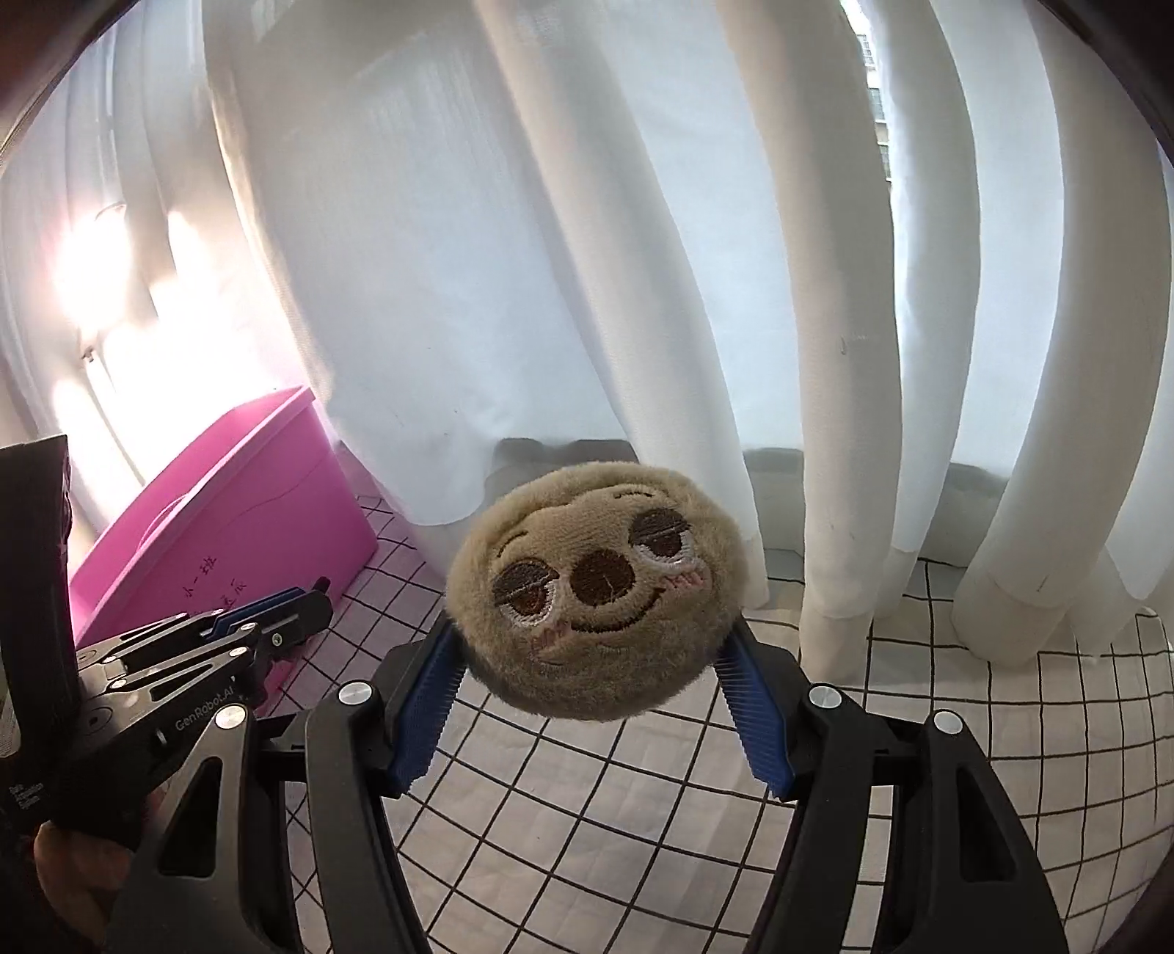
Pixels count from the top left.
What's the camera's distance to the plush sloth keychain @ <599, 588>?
That's 9.7 cm.

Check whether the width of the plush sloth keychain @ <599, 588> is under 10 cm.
yes

